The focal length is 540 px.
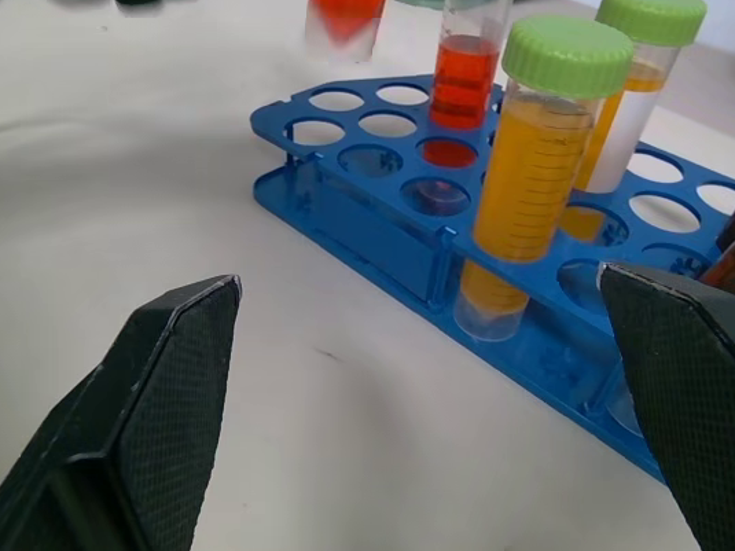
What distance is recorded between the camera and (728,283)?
6.16 inches

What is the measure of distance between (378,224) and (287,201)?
6.3cm

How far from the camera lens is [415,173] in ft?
0.758

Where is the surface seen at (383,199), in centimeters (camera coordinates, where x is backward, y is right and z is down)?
(-21.7, 0.7, -3.0)

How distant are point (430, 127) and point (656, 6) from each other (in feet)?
0.352

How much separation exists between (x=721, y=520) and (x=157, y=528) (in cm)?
7.0

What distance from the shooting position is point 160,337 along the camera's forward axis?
0.069 metres

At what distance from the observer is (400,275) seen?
229 millimetres

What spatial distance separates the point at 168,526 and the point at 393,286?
17.0cm

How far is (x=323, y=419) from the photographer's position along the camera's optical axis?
0.185m

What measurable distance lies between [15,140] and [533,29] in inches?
10.96

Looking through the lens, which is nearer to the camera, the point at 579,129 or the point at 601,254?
the point at 579,129

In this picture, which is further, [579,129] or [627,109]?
[627,109]

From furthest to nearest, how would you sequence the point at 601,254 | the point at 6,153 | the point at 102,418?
the point at 6,153 → the point at 601,254 → the point at 102,418

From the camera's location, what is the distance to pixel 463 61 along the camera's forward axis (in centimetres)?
24.6

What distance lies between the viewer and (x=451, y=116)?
0.264 meters

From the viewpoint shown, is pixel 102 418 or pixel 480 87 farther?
pixel 480 87

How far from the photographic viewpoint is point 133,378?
0.208ft

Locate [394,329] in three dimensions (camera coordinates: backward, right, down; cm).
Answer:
(-22.1, 1.1, 2.1)

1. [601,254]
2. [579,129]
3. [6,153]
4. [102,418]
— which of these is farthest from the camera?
[6,153]

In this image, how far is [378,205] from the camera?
220 millimetres

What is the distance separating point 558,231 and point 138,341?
177 mm

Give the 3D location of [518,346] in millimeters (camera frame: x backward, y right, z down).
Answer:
(-210, 58, 27)
